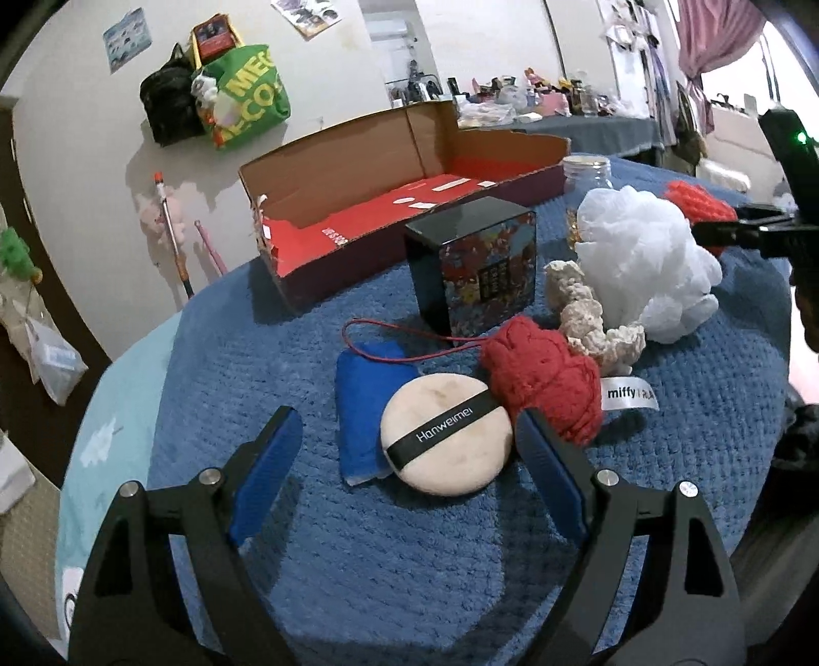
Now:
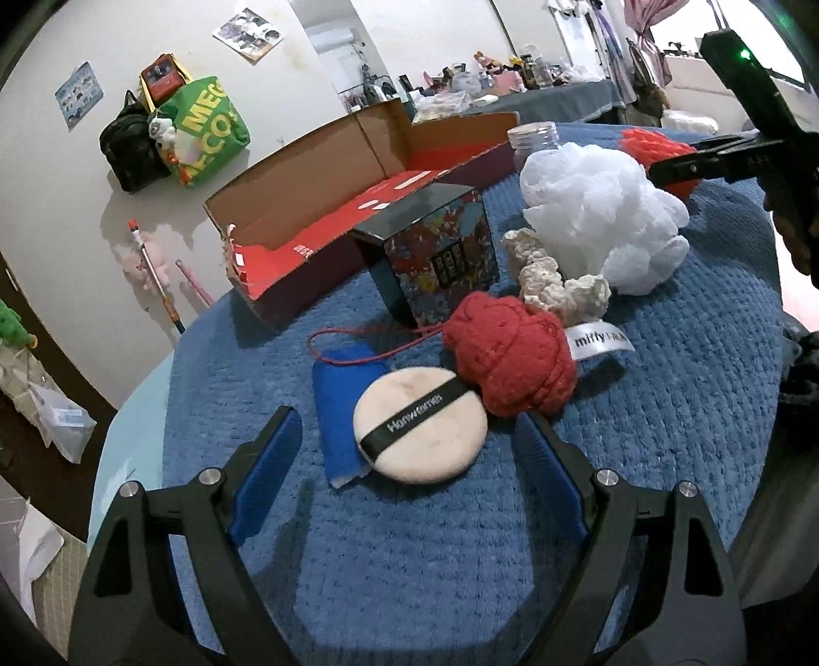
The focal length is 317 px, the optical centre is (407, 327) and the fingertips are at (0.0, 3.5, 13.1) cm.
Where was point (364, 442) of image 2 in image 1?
[391, 449]
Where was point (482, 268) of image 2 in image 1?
[521, 289]
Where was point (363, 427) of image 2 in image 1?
[392, 432]
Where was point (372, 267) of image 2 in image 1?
[412, 267]
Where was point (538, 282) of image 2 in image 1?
[583, 326]
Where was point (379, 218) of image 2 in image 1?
[434, 221]
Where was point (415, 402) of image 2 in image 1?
[445, 413]
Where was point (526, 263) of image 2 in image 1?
[569, 298]
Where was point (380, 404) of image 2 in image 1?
[410, 410]
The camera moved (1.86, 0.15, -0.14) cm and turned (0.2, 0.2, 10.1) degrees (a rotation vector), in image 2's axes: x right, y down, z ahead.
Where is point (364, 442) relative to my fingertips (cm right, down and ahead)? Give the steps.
In image 1: (391, 449)
Lens distortion: small
Without the rotation = (391, 449) rotated by (-0.2, -0.2, -10.1) degrees = (412, 451)
Disparity in x = 412 - 364 = 48 px
Pixels from centre = 412 - 407 = 5 px
Depth = (focal length * move right - pixels from centre * move ahead) / disparity = (317 * 1.86 - 5 * (-0.14)) / 48 = (589.62 - (-0.7)) / 48 = 590.32 / 48 = 12.3 cm
Right of the camera ≈ -1.8 cm
Down from the camera ≈ 4.7 cm
Offset = (right, down, depth) - fingertips = (-1.8, 4.7, 12.3) - (0.0, 3.5, 13.1) = (-1.8, 1.2, -0.8) cm
If I closed now, would that point be between the fingertips? maybe
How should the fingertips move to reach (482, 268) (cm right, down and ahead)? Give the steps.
In image 1: (521, 289)
Lens distortion: too large to triangulate
Depth ≈ 18.6 cm
Right of the camera ≈ 4.6 cm
Down from the camera ≈ -3.6 cm
Offset = (right, down, depth) - fingertips = (4.6, -3.6, 18.6) - (0.0, 3.5, 13.1) = (4.6, -7.1, 5.5) cm
If I closed now, would that point be between the fingertips? no
